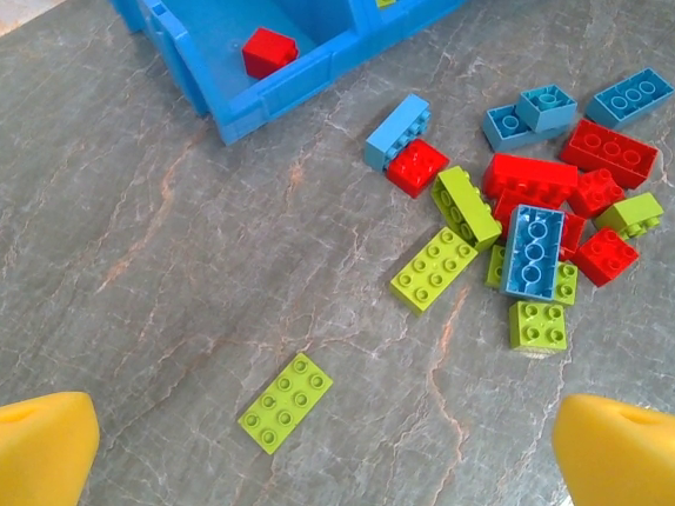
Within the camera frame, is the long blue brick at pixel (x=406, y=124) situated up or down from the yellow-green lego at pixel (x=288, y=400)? up
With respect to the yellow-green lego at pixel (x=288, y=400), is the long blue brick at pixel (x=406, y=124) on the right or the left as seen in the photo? right
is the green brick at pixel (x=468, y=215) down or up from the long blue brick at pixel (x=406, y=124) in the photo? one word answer down
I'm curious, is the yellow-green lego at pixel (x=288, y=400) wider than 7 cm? No
